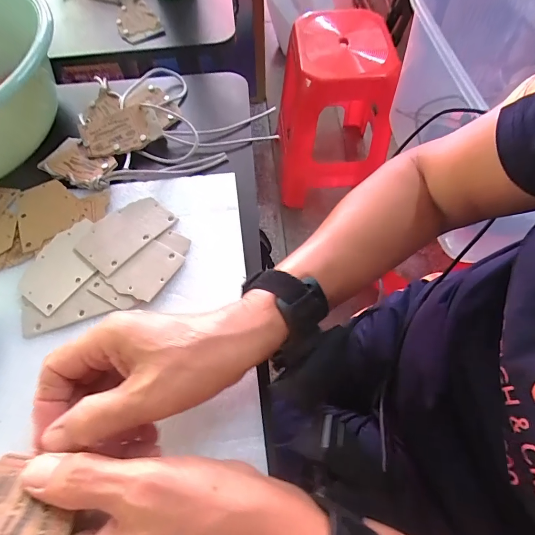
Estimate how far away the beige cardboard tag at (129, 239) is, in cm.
32.0
